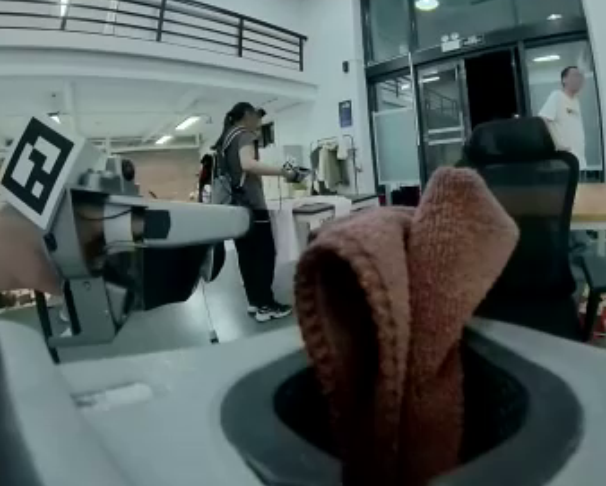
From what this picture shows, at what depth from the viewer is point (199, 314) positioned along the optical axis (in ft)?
7.580

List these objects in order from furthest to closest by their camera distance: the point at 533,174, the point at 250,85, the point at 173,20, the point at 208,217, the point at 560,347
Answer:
the point at 250,85, the point at 173,20, the point at 533,174, the point at 208,217, the point at 560,347

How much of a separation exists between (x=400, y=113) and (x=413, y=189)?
1194 millimetres

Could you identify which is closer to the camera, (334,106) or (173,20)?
(173,20)

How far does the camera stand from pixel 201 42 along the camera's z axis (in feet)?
10.945

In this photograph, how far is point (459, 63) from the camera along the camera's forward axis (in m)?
2.657

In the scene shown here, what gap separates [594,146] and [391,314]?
376.7cm

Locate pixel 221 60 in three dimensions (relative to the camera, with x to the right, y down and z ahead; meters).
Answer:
(-1.286, -2.369, 3.378)

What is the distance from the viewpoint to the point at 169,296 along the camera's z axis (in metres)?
0.262

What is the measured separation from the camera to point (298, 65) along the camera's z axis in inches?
169.58

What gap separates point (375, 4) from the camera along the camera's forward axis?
3325mm

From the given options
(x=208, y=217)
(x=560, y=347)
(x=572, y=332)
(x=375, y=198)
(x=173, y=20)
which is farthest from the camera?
(x=173, y=20)

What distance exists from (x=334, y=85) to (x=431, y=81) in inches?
64.45

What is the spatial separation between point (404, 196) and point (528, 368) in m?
4.317

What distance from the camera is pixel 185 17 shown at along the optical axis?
10.095 ft

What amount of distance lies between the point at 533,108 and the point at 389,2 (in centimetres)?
288.0

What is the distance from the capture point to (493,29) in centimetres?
216.8

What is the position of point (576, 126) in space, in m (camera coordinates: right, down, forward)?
(2.163, -0.876, 1.319)

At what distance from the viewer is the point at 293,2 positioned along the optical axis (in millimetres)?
3864

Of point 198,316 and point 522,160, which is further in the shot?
point 198,316

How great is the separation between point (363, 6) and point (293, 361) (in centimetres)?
513.6

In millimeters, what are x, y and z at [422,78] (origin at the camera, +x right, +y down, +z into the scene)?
(1563, -2334, 3136)
